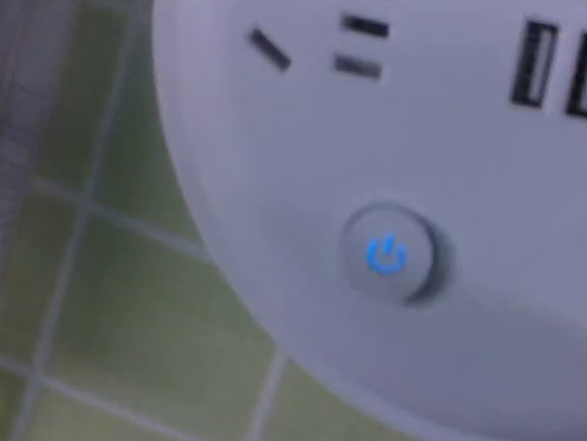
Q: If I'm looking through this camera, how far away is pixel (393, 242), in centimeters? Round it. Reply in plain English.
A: The camera sees pixel (393, 242) at a depth of 15 cm.
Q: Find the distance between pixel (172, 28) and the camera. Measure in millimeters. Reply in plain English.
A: Seen from the camera, pixel (172, 28) lies at a depth of 161 mm.
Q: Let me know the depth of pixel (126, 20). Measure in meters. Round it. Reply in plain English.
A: From the lens, pixel (126, 20) is about 0.19 m away.
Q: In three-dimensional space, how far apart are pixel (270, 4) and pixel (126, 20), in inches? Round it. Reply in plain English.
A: A string stretched from pixel (270, 4) to pixel (126, 20) would measure 2 in.
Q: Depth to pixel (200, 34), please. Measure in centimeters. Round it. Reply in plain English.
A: Looking through the camera, pixel (200, 34) is about 16 cm away.
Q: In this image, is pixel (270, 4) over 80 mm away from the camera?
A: Yep
